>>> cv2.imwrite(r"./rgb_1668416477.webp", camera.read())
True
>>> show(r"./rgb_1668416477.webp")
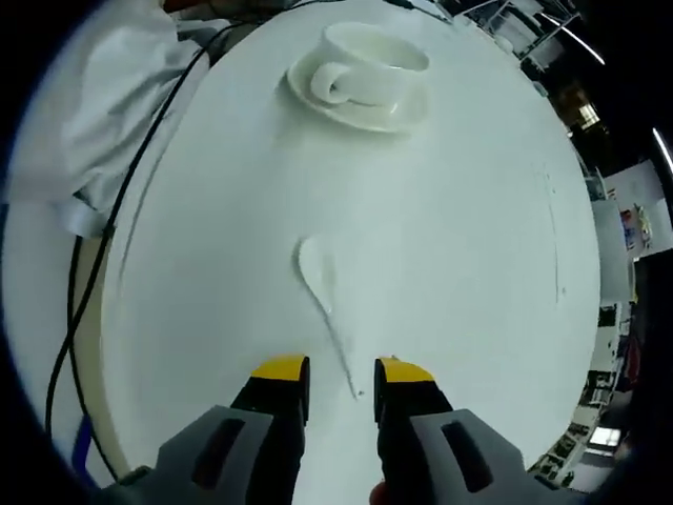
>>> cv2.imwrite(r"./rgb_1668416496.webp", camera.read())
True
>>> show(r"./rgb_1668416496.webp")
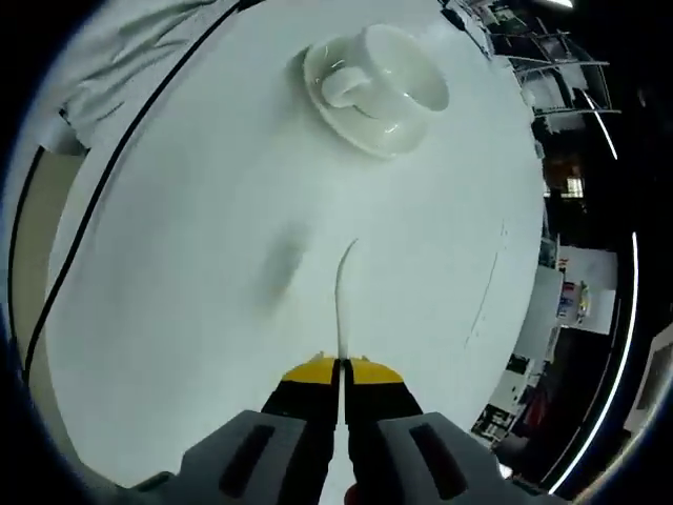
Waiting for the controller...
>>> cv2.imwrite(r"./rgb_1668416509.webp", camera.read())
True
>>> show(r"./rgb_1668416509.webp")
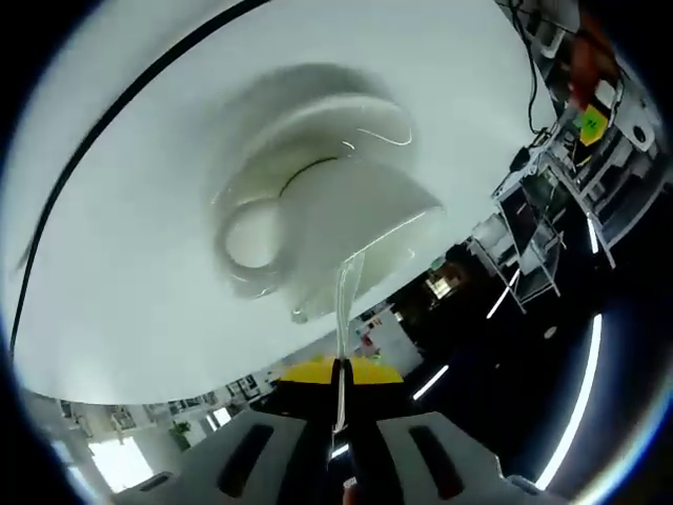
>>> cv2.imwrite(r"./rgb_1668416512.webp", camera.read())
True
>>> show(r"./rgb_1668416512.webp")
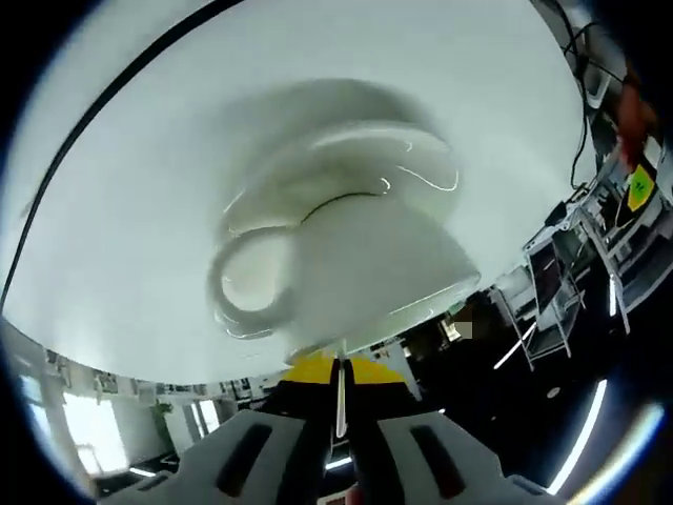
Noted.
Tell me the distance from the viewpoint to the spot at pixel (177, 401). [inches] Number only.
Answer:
114.3
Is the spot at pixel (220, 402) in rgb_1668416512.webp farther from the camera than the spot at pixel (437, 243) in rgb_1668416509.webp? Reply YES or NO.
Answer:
YES
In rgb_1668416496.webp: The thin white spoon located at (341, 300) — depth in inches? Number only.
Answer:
8.0
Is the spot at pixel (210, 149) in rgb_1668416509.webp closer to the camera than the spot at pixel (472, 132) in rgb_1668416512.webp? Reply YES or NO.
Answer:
YES
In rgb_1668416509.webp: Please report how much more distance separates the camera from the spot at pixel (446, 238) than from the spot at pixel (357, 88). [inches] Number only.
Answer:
26.4
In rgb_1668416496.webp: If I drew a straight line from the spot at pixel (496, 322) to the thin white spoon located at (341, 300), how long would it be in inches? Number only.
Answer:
19.3
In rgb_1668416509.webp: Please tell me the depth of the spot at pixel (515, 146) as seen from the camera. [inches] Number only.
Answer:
14.6
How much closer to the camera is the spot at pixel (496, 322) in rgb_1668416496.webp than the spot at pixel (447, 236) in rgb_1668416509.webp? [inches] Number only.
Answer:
12.1
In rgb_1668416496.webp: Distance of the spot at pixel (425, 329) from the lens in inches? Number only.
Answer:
10.9
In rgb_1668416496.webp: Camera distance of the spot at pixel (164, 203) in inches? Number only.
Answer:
4.7
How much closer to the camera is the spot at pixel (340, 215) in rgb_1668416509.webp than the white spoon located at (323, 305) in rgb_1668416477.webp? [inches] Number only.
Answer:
3.0
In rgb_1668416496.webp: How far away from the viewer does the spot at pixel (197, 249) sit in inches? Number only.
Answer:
5.4
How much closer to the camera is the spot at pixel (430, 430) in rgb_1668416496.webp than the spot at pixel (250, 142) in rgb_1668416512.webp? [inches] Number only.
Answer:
1.3
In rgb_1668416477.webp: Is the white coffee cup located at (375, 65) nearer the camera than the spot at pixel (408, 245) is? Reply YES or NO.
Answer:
YES
